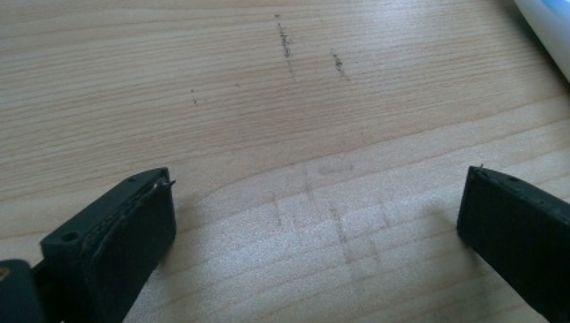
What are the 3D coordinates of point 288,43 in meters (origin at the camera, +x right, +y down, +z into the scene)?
(0.001, -0.055, 0.136)

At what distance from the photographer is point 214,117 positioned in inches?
4.65

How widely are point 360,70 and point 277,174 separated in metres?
0.061

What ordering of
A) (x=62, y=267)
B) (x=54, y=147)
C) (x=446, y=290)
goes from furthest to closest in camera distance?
1. (x=54, y=147)
2. (x=446, y=290)
3. (x=62, y=267)

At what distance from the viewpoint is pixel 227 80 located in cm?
12.7

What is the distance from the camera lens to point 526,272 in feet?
0.219

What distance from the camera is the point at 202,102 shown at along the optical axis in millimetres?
122

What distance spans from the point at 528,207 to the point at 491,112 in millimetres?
68

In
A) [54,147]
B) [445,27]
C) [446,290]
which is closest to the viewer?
[446,290]

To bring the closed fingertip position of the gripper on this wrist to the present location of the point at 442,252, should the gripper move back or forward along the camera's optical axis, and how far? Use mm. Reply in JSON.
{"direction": "back", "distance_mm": 20}

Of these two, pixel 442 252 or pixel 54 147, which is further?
pixel 54 147

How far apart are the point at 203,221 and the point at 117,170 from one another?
0.040m

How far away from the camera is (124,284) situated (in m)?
0.064

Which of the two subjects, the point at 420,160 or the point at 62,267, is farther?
the point at 420,160

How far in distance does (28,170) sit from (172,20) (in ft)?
0.299

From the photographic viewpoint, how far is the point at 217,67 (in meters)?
0.130

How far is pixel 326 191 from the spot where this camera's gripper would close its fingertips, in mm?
11

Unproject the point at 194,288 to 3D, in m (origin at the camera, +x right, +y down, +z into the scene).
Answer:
(-0.028, 0.040, 0.091)

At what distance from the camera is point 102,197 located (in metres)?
0.068

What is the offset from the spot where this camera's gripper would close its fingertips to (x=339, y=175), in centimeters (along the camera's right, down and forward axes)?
(1.0, -0.2, -0.7)

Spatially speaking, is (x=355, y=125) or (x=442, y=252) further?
(x=355, y=125)

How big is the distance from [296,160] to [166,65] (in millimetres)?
76

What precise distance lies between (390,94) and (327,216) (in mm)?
59

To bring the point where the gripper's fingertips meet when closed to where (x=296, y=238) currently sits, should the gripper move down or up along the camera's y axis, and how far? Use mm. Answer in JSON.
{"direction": "down", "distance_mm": 18}

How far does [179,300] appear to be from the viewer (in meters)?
0.089

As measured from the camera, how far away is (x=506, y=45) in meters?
0.134

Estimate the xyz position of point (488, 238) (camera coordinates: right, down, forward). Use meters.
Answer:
(0.053, 0.020, 0.076)
